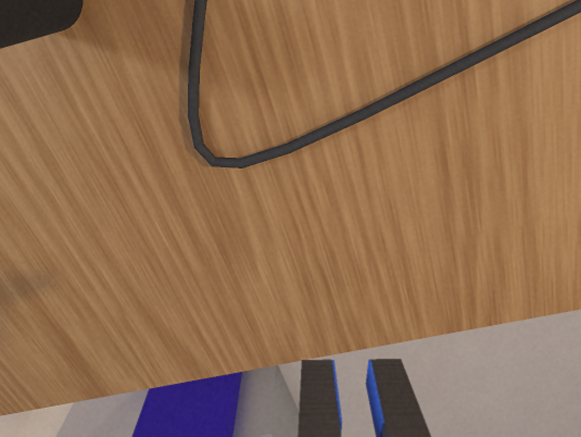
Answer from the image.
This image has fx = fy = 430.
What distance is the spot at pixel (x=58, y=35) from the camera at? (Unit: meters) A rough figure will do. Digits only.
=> 0.20
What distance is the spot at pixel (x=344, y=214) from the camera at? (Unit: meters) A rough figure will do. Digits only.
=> 0.24
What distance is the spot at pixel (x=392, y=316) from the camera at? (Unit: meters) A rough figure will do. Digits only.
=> 0.28
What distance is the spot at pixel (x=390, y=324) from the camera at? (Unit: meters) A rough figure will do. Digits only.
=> 0.28
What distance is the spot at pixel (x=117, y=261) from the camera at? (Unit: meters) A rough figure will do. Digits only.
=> 0.26
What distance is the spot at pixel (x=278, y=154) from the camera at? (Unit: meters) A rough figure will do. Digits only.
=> 0.22
